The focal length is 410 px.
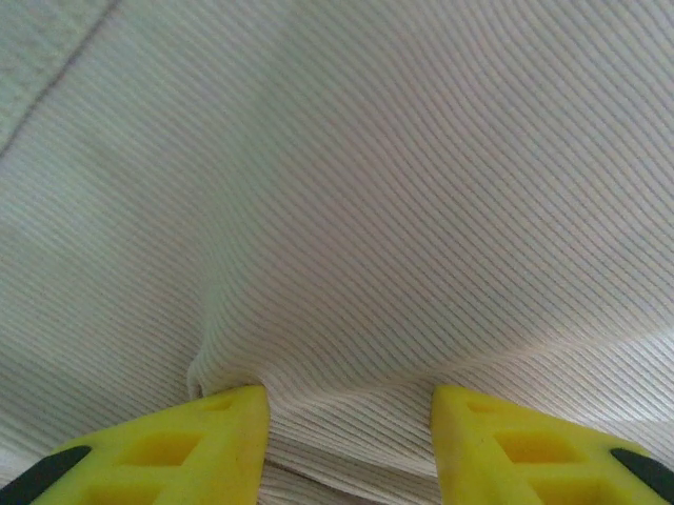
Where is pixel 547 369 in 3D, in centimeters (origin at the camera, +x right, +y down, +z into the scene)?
(4.6, 2.6, 9.2)

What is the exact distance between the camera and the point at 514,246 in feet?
0.271

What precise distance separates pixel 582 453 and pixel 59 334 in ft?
0.323

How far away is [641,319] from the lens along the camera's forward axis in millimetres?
89

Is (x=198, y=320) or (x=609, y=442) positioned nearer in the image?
(x=609, y=442)

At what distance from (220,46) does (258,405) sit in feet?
0.222

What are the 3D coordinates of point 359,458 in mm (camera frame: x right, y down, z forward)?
(4, 48, 96)

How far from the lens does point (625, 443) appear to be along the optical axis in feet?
0.210

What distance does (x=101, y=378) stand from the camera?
0.290 feet

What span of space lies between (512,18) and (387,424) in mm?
83

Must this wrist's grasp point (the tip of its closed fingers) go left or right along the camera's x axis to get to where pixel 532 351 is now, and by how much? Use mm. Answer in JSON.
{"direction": "right", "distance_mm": 40}

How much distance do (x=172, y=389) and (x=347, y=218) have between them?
5.5cm

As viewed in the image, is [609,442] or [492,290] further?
[492,290]

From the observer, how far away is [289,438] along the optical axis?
93 millimetres

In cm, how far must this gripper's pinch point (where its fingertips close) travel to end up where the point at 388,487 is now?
2.4

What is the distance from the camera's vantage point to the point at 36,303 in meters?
0.082

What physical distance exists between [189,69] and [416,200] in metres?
0.047

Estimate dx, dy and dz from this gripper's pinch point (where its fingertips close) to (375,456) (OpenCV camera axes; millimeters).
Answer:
(6, 11, 1)

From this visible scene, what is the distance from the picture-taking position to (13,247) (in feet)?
0.257

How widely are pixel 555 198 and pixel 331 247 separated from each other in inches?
1.79

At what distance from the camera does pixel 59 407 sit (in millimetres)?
89

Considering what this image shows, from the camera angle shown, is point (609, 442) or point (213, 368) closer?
point (609, 442)

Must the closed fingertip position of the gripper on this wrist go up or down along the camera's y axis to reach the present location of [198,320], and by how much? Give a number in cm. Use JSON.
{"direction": "up", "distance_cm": 2.1}

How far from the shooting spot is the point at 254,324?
8.2 cm

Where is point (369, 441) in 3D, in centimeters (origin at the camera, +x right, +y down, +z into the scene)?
(0.6, 4.1, 9.1)
